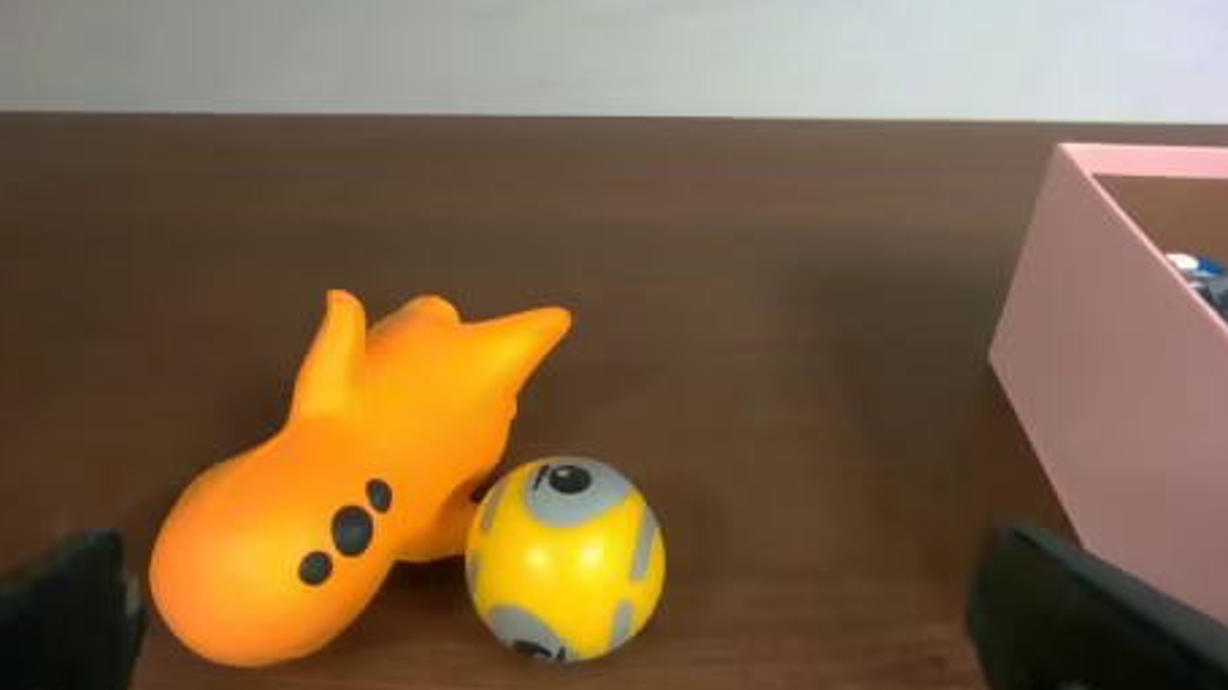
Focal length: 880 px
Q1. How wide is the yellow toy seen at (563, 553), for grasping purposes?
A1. Roughly 0.057 m

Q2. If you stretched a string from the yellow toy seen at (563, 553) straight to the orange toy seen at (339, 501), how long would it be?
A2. Roughly 0.064 m

